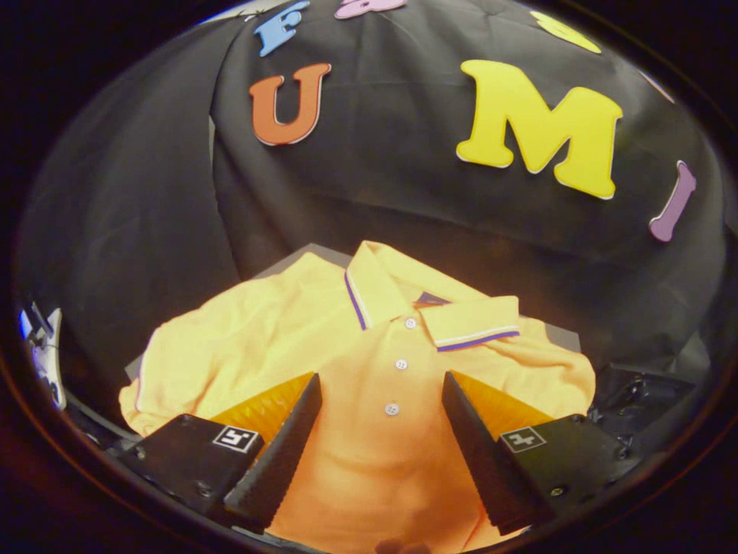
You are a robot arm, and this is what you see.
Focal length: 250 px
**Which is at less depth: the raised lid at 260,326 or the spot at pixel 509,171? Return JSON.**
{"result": null}

**The spot at pixel 274,391 and the spot at pixel 270,185: how much farther off is the second one? (Unit: m) Return JSON.**
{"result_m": 0.571}

**Locate the orange-yellow polo shirt with one point. Return JSON.**
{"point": [249, 346]}

